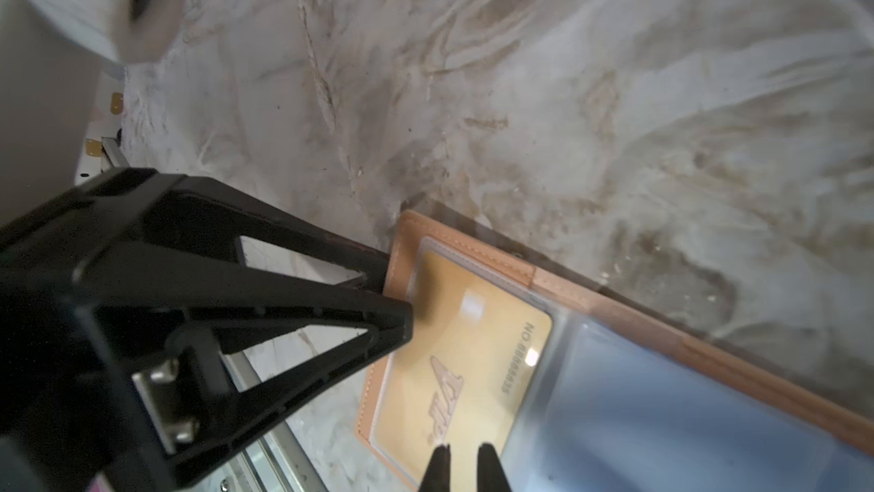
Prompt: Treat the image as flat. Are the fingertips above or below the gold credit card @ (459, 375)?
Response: below

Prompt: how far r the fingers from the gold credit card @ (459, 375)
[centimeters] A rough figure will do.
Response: about 3 centimeters

